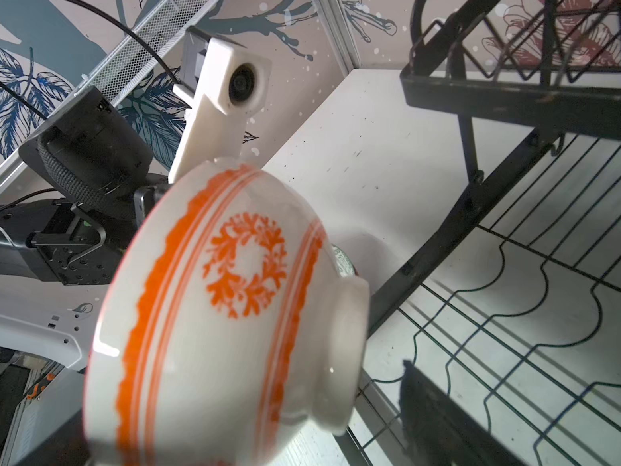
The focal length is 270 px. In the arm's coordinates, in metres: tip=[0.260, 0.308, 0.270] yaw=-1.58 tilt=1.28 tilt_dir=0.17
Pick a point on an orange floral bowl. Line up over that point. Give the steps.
Orange floral bowl: at (228, 343)
Spot straight below the gripper: (410, 453)
Error right in the image: about 0.013 m (measured parallel to the ground, though from here the point appears left of the landing spot)
Error up in the image: about -0.004 m
Image right, in the arm's axes = (cos(yaw), sin(yaw)) = (cos(-1.58), sin(-1.58)) = (-0.009, -1.000)
Image up, in the arm's axes = (-sin(yaw), cos(yaw)) = (1.000, -0.009)
Move = error right * image right + error up * image up = 0.013 * (-0.009, -1.000) + (-0.004) * (1.000, -0.009) = (-0.004, -0.013) m
Target = tip + move = (0.260, 0.308) + (-0.004, -0.013) = (0.256, 0.295) m
Distance to move = sqrt((-0.004)^2 + (-0.013)^2) = 0.014 m
Lined up to begin with (within 0.02 m)? 0.014 < 0.02, so yes
